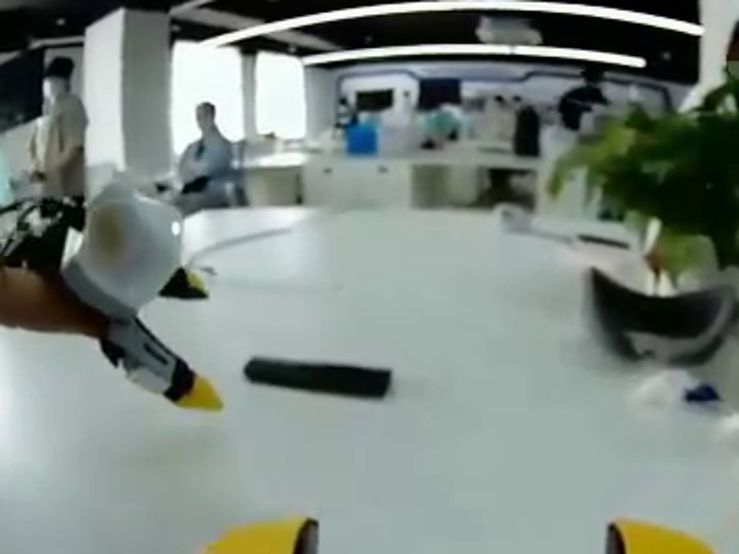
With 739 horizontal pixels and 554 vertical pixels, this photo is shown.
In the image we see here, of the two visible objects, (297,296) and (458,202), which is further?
(458,202)

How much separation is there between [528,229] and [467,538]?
2.621ft

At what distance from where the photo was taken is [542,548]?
0.697 feet

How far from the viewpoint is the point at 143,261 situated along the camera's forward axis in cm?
25.1

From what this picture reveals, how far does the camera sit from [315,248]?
0.856 m

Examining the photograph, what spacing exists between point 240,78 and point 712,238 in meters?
5.938

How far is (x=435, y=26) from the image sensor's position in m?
4.831

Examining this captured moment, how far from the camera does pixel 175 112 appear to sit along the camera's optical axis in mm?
4477

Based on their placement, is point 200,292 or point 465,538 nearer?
point 465,538

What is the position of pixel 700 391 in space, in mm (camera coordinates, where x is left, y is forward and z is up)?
(-300, 316, -103)

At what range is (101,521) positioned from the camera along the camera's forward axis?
248 millimetres

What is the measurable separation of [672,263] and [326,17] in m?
5.437

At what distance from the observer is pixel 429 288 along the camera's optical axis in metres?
0.626

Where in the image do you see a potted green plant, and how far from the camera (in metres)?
[716, 179], 0.353 metres

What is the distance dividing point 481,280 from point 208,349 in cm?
39.3

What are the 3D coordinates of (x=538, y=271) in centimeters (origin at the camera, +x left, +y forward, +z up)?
(-26.5, 66.6, 1.0)

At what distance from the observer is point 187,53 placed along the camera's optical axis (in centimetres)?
448.2

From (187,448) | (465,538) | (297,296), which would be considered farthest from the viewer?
(297,296)
